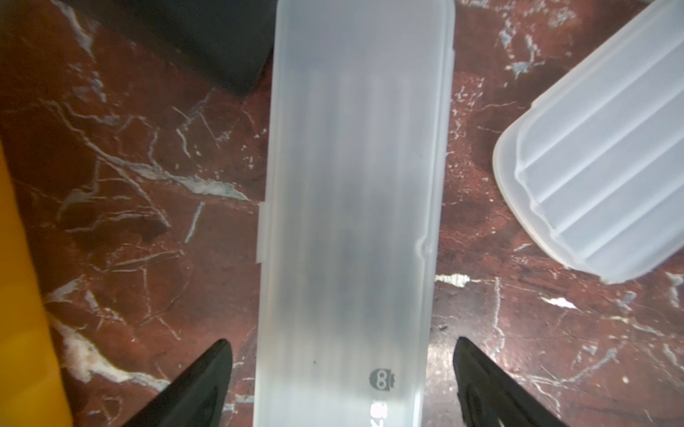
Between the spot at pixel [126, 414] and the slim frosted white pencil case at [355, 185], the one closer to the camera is the slim frosted white pencil case at [355, 185].
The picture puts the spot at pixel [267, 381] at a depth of 0.107 m.
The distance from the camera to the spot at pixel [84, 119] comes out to 0.124 m.
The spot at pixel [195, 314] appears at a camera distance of 0.126 m.
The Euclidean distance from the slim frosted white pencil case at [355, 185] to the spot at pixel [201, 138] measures 0.082 m.
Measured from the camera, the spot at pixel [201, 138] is 0.122 m away.
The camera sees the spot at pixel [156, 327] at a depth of 0.127 m.
